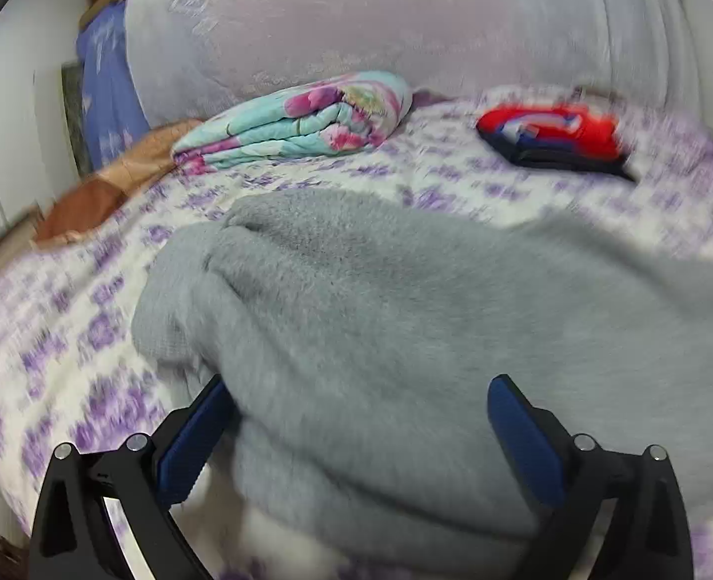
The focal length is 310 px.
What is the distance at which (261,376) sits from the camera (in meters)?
0.094

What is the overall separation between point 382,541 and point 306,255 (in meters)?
0.117

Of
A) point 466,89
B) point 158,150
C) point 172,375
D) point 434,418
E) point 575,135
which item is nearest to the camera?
point 434,418

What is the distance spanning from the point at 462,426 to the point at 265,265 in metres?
0.097

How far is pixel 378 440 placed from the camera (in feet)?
0.294

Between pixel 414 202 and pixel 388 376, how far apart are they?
21.4 centimetres

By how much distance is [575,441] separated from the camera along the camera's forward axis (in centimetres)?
5.9

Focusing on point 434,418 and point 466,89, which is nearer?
point 434,418

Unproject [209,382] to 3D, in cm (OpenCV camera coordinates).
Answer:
(-5.1, 3.2, 9.5)

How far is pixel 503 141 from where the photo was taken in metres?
0.387

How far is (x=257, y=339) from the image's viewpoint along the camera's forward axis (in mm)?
100

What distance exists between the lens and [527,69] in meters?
0.536

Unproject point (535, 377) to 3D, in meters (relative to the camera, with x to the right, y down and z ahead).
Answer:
(0.078, 0.038, 0.113)

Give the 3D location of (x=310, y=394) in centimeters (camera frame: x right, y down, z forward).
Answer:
(-1.5, 3.4, 9.5)

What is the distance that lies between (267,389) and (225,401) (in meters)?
0.018

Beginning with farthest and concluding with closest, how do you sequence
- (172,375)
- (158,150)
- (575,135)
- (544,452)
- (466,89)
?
(466,89), (158,150), (575,135), (172,375), (544,452)

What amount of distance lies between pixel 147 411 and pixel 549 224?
26.8 centimetres

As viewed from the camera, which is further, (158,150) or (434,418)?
(158,150)

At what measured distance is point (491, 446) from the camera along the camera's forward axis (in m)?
0.090

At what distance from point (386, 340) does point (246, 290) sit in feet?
0.189

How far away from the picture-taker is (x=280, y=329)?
0.108 m

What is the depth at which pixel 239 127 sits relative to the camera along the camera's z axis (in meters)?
0.455

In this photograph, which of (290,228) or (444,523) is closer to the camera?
(444,523)
